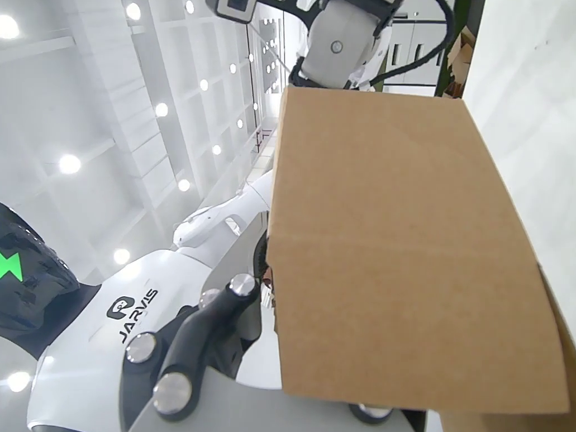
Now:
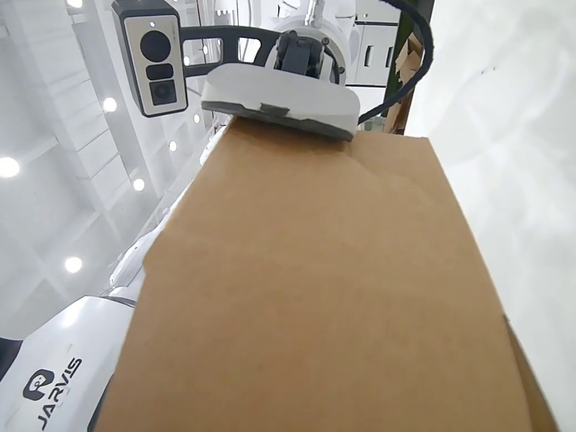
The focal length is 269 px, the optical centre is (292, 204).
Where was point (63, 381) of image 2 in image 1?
[142, 305]
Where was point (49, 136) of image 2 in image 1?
[107, 137]
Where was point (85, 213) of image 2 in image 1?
[134, 210]
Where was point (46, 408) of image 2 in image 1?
[126, 325]
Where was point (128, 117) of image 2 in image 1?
[177, 122]
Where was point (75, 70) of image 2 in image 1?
[133, 78]
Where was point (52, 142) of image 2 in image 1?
[109, 143]
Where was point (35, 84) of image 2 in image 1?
[97, 89]
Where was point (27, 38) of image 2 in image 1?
[92, 47]
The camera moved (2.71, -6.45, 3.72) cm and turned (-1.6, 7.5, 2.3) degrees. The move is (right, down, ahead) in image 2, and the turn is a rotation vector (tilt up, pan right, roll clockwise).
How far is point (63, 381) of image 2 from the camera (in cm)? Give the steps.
Same point in image 1: (142, 305)
Lens distortion: too large to triangulate
Estimated depth ≈ 25.8 cm
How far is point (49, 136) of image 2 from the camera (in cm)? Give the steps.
Same point in image 1: (107, 137)
Lens distortion: too large to triangulate
Estimated depth ≈ 336.5 cm
